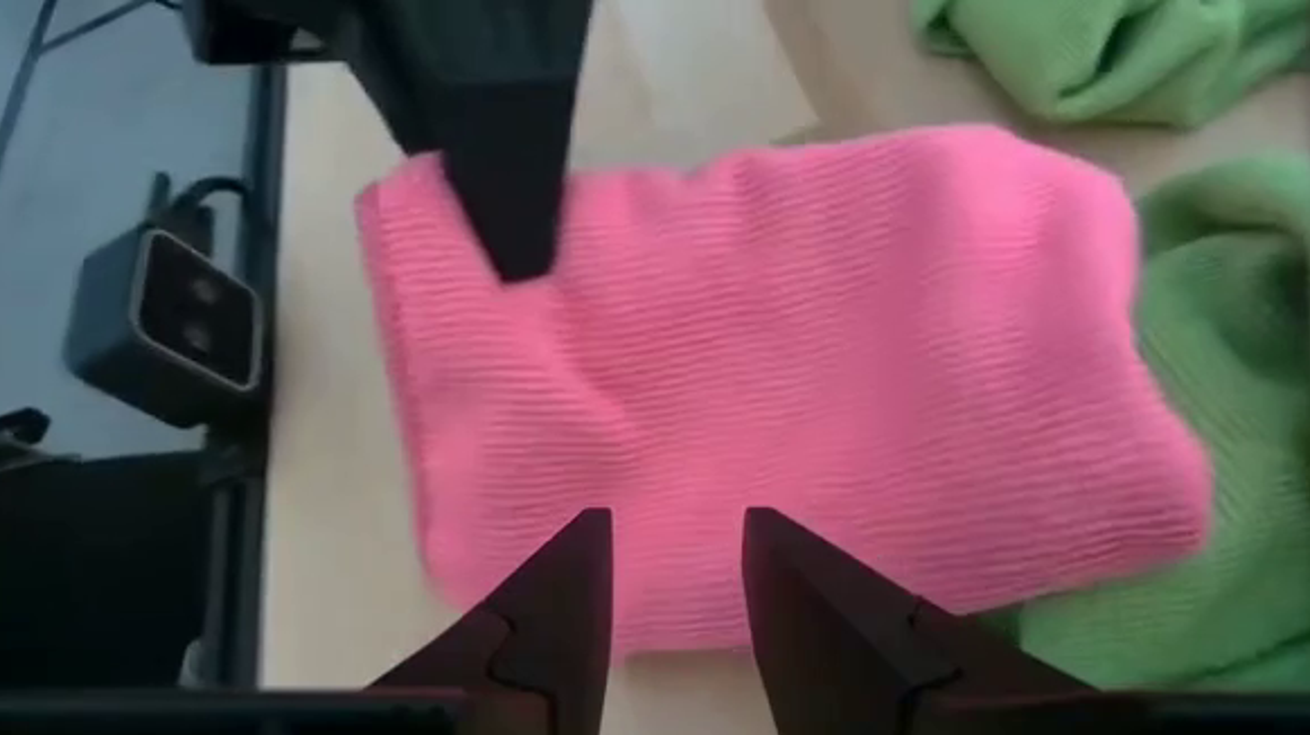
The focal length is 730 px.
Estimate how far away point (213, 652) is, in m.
0.21
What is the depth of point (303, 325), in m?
0.25
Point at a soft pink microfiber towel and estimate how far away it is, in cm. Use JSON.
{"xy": [806, 373], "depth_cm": 13.1}
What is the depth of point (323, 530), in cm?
21.1
